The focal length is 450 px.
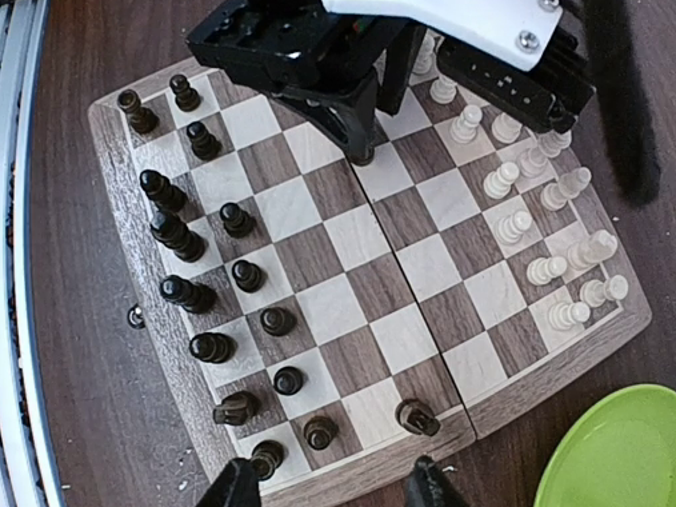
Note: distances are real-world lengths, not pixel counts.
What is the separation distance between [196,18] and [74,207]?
17.3 centimetres

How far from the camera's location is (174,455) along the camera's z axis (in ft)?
0.795

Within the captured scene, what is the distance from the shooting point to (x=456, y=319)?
241mm

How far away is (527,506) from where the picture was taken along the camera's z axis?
0.241m

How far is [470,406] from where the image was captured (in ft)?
0.756

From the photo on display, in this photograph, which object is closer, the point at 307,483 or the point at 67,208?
the point at 307,483

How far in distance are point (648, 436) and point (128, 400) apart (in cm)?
34.4

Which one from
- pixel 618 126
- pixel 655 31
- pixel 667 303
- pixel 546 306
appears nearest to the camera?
pixel 546 306

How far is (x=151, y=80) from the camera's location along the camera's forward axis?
0.880ft

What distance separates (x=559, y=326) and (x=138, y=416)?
25.4 cm

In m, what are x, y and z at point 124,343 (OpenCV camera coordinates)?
(-0.131, 0.057, 0.256)

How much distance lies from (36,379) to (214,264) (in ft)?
0.502

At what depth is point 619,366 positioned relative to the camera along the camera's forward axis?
0.860 ft

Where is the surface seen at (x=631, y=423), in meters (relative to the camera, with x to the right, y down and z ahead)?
(0.197, 0.116, 0.247)

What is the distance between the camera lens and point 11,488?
9.03 inches

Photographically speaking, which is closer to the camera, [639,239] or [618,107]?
[639,239]

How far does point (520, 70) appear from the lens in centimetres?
12.7

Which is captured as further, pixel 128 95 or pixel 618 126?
pixel 618 126

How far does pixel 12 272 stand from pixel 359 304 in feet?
0.794

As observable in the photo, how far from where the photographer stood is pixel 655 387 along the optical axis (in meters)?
0.240

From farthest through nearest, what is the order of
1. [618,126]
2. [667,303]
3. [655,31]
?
[655,31], [618,126], [667,303]

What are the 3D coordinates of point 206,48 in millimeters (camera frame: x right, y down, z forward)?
(-50, -77, 154)

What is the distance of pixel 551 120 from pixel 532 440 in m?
0.205
